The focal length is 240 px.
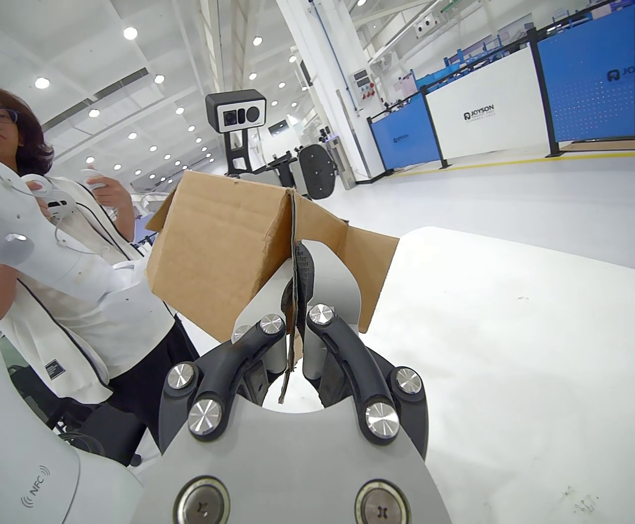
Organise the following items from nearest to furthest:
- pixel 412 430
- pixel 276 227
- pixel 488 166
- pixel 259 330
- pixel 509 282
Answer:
1. pixel 412 430
2. pixel 259 330
3. pixel 276 227
4. pixel 509 282
5. pixel 488 166

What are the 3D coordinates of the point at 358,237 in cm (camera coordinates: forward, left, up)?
(16.7, -3.9, 1.6)

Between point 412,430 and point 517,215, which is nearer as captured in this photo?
point 412,430

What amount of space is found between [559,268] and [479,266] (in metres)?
0.121

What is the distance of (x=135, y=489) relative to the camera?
0.281 m

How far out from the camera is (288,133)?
5166mm

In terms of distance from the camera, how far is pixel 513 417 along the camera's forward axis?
0.237m

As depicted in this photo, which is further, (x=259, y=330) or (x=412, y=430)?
(x=259, y=330)

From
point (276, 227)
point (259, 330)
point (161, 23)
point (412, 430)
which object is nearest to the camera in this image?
point (412, 430)

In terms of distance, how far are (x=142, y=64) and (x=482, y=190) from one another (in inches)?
209.58

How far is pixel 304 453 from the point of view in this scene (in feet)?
0.179

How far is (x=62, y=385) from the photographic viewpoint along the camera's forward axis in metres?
0.569

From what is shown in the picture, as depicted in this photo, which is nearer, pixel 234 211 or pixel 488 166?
pixel 234 211

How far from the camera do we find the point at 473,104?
8.430 ft

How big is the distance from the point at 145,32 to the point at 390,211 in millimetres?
4416

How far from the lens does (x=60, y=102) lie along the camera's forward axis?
11.587 ft

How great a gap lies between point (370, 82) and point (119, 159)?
525.7 centimetres

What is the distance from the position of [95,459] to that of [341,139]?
4.626m

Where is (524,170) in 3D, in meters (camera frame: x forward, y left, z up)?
(2.130, -2.150, 0.880)

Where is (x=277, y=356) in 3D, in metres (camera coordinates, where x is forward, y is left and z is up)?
(0.086, 0.009, -0.034)

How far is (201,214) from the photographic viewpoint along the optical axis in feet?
0.472

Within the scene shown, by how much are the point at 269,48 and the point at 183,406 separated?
6.122 metres

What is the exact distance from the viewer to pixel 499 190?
204.9 centimetres
